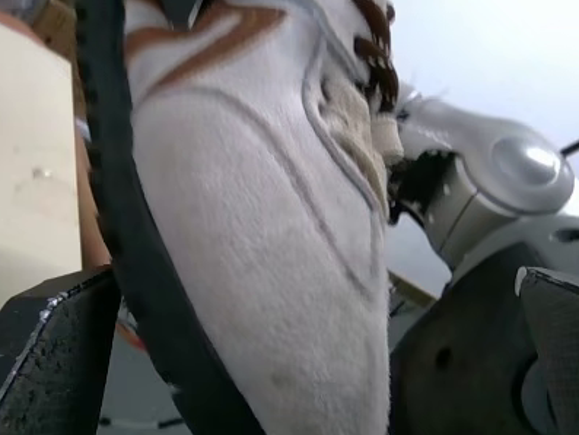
The surface at x=283, y=243 is at a depth of 0.091 m.
The distance separating the surface at x=26, y=161 and the surface at x=477, y=118 is roughly 0.390 m.
The depth of the surface at x=269, y=51 is 0.117 m.
